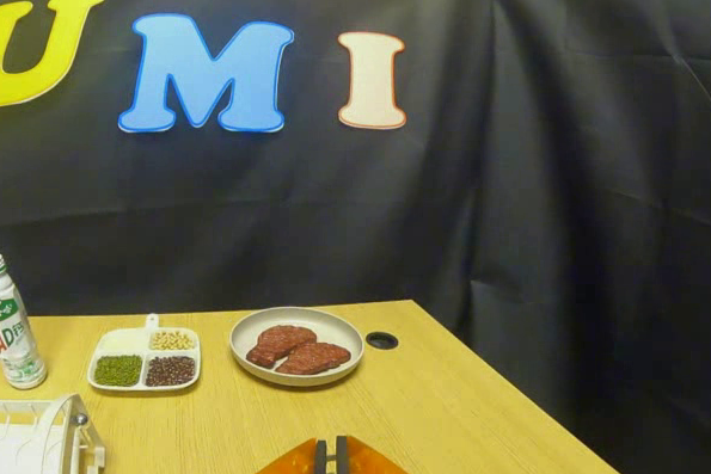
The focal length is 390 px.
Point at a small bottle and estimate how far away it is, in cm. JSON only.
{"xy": [6, 320], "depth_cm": 33.5}
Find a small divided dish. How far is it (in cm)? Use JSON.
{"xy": [160, 342], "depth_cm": 54.6}
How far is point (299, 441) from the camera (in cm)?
41.4
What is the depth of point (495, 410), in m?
0.484
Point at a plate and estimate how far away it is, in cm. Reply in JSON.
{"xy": [335, 332], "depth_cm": 64.5}
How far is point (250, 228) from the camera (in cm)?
84.1
